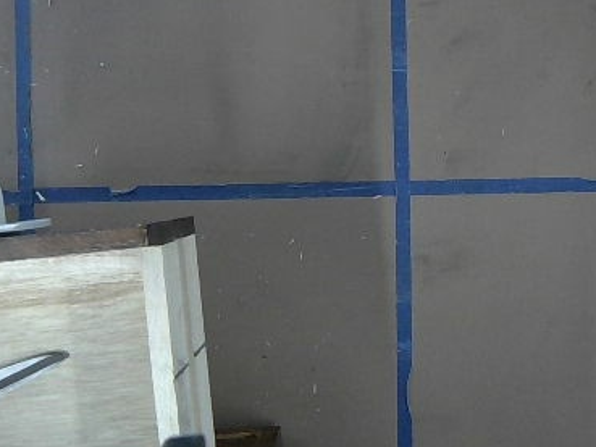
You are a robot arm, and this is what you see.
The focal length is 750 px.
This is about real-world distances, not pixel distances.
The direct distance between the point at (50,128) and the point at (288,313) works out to 19.5 centimeters.
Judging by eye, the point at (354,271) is 49.2 centimeters from the camera.
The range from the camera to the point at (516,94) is 47.5 centimeters.
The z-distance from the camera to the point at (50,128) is 50.1 centimeters.
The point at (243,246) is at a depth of 49.7 centimeters.
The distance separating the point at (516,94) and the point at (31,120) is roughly 31.5 centimeters.
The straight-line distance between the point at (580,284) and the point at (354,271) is 14.9 centimeters.
